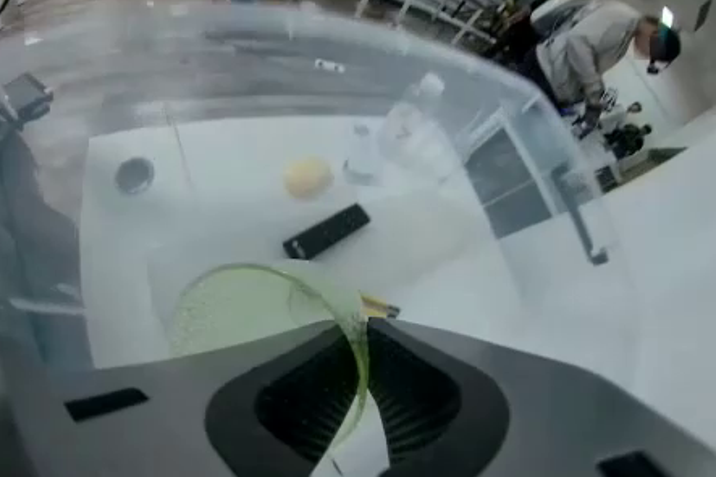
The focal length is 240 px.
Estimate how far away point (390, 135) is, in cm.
49.2
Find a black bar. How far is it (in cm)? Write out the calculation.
Position in the image: (325, 233)
Endpoints: (286, 256), (366, 212)
Size in pixels = √((366 − 286)² + (256 − 212)²) = 91 px
Physical size ≈ 15.6 cm
Depth = focal length × physical size / size in pixels = 240 × 15.6 / 91 = 41.1 cm
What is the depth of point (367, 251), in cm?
42.1
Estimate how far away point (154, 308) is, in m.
0.25
